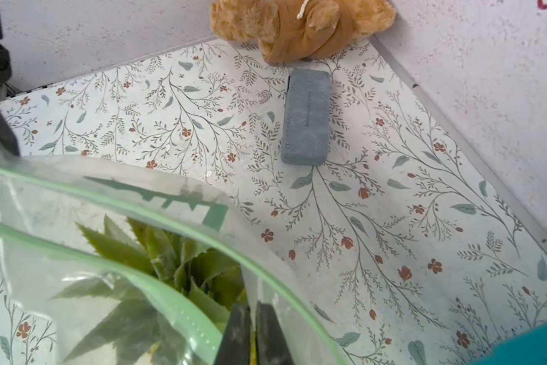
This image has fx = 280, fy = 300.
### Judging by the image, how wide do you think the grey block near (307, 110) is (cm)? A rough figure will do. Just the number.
7

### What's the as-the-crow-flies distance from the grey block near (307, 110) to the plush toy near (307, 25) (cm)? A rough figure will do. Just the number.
13

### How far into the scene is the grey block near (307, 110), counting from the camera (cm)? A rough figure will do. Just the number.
44

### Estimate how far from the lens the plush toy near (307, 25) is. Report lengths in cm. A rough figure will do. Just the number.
45

